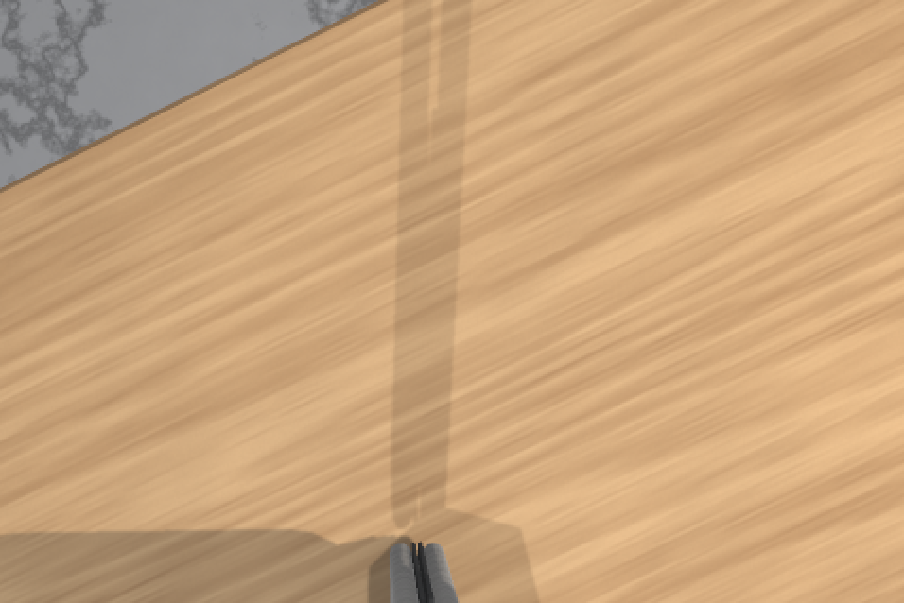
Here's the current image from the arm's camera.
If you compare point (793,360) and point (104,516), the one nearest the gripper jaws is point (104,516).
